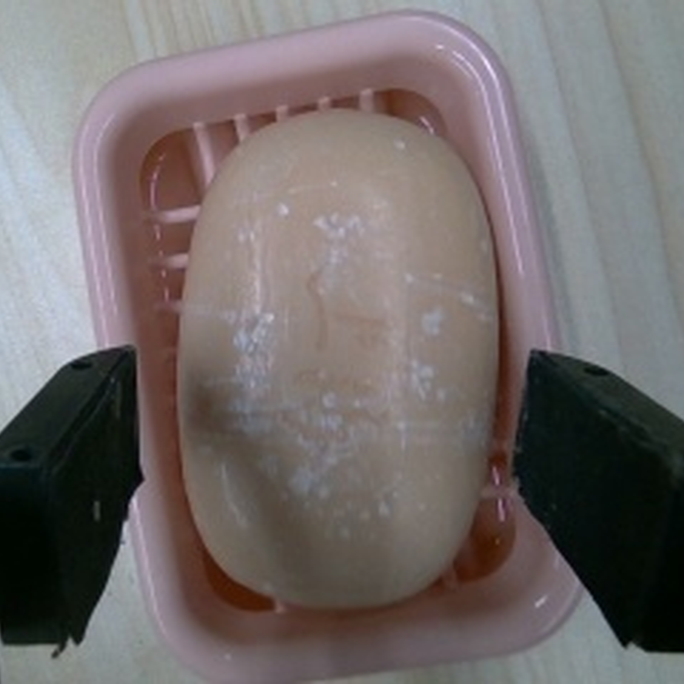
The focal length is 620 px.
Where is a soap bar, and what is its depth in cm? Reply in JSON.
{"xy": [337, 363], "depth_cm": 8.9}
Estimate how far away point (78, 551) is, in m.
0.068
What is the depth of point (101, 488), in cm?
7.6
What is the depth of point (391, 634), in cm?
11.7
